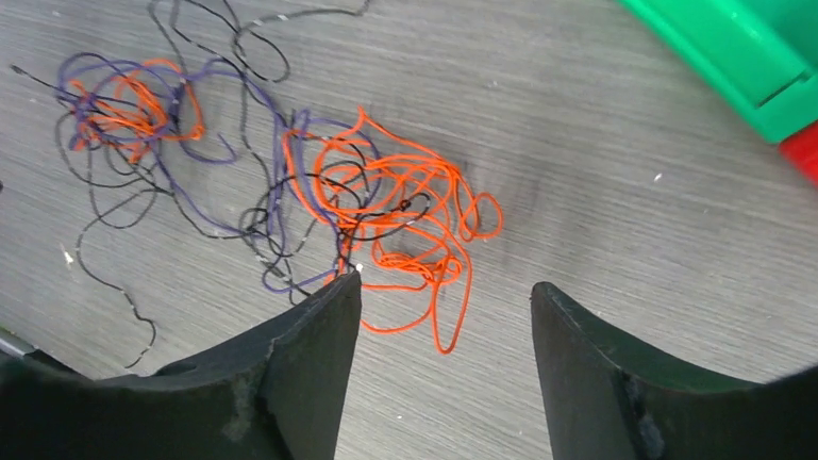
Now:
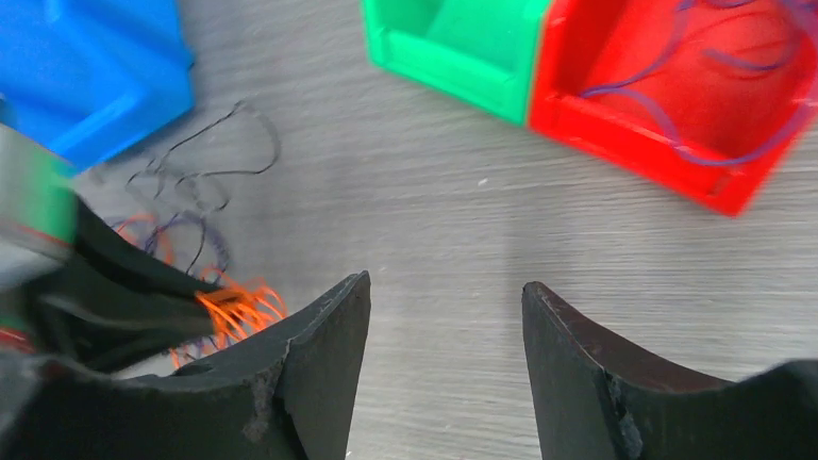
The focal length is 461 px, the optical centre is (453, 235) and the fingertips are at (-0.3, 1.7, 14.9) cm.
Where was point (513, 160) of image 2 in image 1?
[712, 162]
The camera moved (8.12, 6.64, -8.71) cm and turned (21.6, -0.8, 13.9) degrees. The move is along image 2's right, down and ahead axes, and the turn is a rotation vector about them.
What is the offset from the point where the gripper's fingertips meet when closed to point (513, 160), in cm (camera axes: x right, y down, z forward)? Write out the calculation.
Same point in image 1: (712, 162)
Lens distortion: small
With the camera's turn undone = (712, 162) rotated by (-21.6, 0.8, -13.9) degrees = (713, 275)
Shift in x = 713 - 513 = 200 px
Pixels from centre = 713 - 453 = 260 px
Depth = (focal length * move right - pixels from centre * move ahead) / shift = (461 * 8.12 - 260 * (-8.71)) / 200 = (3743.32 - (-2264.6)) / 200 = 6007.92 / 200 = 30.0 cm
Right of the camera = (x - centre x) * depth / focal length = (513 - 453) * 30.0 / 461 = 3.9 cm
Down from the camera = (y - centre y) * depth / focal length = (160 - 235) * 30.0 / 461 = -4.9 cm
From the fingertips = (right, down, depth) - fingertips = (3.9, -4.9, 30.0) - (-0.3, 1.7, 14.9) = (4.2, -6.6, 15.1) cm
Between the fingers? no
